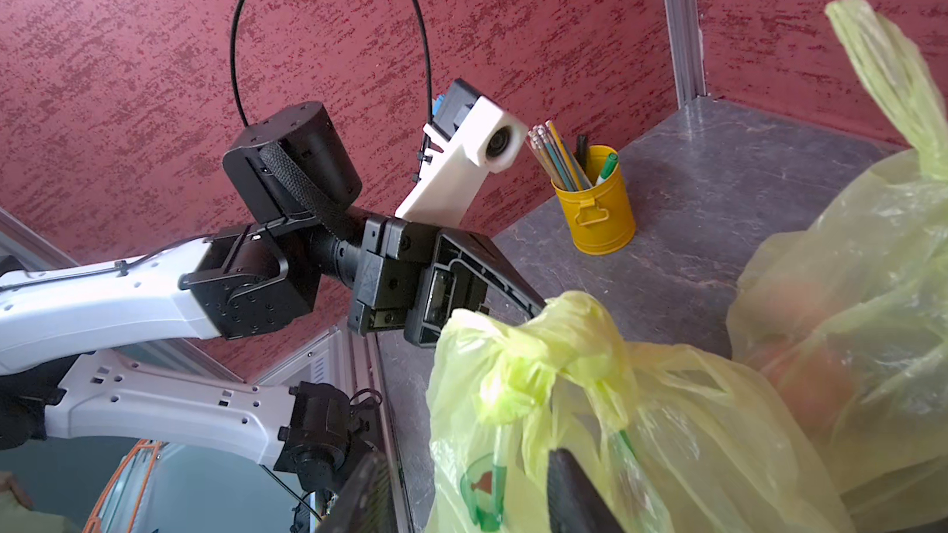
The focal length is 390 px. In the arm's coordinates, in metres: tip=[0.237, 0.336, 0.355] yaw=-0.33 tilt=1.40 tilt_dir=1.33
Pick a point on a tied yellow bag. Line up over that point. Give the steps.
Tied yellow bag: at (878, 314)
Where the gripper would land: below the image
Offset right in the image ≈ 0.195 m
Offset up in the image ≈ 0.129 m
Image right, in the arm's axes = (cos(yaw), sin(yaw)) = (cos(-0.33), sin(-0.33)) = (0.946, -0.324)
Image up, in the arm's axes = (-sin(yaw), cos(yaw)) = (0.324, 0.946)
Move = offset right × image right + offset up × image up = 0.195 × (0.946, -0.324) + 0.129 × (0.324, 0.946) = (0.226, 0.059) m
Goal = tip + move = (0.237, 0.336) + (0.226, 0.059) = (0.463, 0.395) m
Distance to move = √(0.226² + 0.059²) = 0.234 m
Lined up before the move (within 0.02 m)? 0.234 ≥ 0.02, so no
